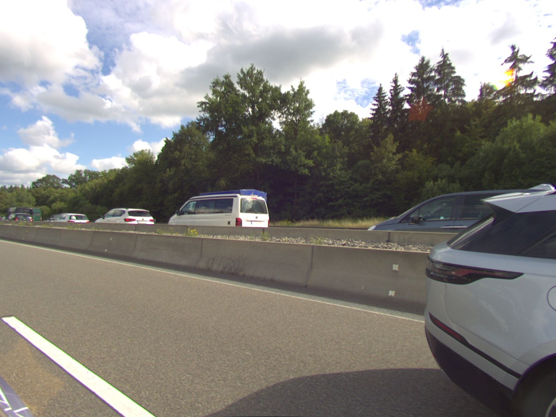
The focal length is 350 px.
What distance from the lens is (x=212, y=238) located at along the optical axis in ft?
29.0

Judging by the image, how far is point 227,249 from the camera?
331 inches

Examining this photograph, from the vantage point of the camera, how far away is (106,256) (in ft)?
38.9

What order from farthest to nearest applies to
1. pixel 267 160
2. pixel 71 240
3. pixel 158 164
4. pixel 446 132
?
pixel 158 164
pixel 446 132
pixel 267 160
pixel 71 240

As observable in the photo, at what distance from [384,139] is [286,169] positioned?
68.8ft

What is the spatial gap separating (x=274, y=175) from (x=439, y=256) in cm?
5665

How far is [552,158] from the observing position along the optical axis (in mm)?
34012

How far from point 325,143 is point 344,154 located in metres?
3.22

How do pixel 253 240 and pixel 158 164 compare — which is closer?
pixel 253 240

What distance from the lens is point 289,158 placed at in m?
48.2

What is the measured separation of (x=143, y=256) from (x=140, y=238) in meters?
0.75

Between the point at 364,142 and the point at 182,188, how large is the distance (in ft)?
121

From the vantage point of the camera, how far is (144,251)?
10.7 m

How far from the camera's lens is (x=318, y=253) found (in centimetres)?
672

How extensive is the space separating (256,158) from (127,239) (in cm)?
4203

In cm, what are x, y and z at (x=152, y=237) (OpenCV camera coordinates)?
(-388, 87, 1061)

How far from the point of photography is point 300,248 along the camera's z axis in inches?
276

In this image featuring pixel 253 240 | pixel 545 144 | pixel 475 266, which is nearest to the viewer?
pixel 475 266

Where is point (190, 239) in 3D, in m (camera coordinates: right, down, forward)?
(-2.41, 0.83, 9.42)

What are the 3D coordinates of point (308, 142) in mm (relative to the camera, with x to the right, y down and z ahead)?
(4634, -9768, 53337)

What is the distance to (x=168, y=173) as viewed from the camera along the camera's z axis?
67.0m

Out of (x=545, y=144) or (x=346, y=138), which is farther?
(x=346, y=138)

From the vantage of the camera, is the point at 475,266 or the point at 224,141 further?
the point at 224,141
